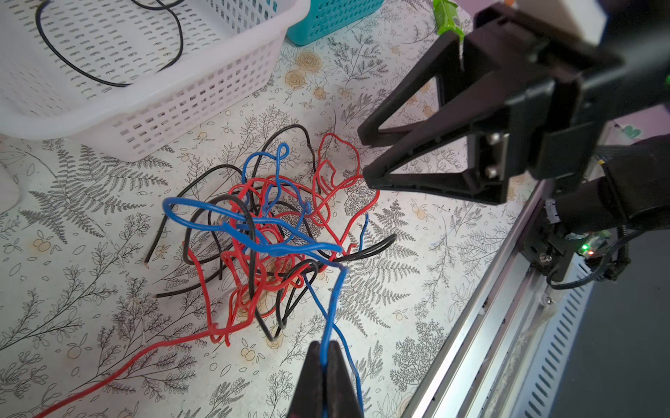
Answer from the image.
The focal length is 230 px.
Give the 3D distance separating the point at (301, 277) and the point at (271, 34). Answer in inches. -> 8.3
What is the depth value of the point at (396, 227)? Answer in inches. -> 11.4
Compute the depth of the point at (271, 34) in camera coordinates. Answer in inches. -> 8.1
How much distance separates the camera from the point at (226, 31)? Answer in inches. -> 12.3
